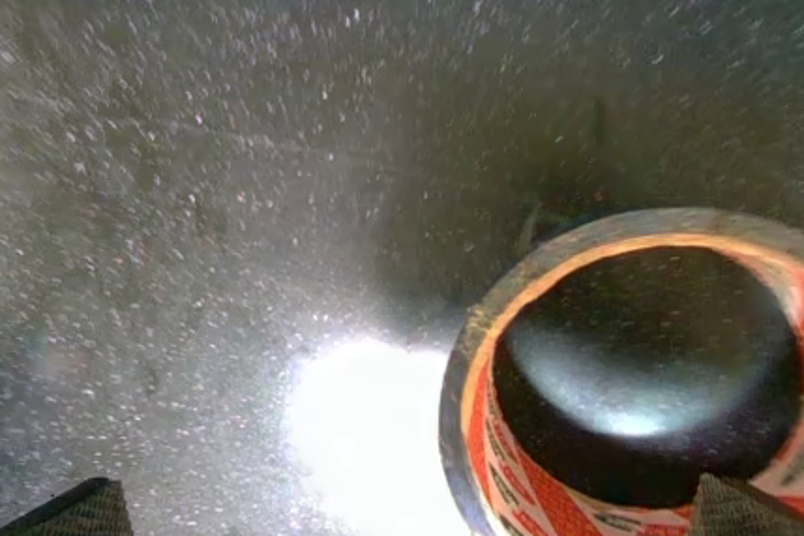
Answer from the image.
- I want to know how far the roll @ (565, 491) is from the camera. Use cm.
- 16.1 centimetres
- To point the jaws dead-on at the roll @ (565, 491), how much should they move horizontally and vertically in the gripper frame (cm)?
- right 3.9 centimetres / down 4.7 centimetres
